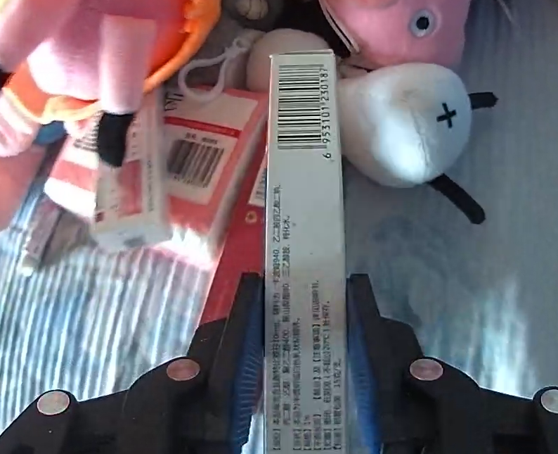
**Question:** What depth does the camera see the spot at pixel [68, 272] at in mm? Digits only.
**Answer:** 265

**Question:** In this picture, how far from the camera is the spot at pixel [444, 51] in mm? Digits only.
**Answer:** 207

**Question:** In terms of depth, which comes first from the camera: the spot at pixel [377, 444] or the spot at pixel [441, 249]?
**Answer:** spot at pixel [377, 444]

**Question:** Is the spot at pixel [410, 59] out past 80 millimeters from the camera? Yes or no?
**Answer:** Yes

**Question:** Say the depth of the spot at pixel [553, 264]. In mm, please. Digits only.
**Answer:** 187

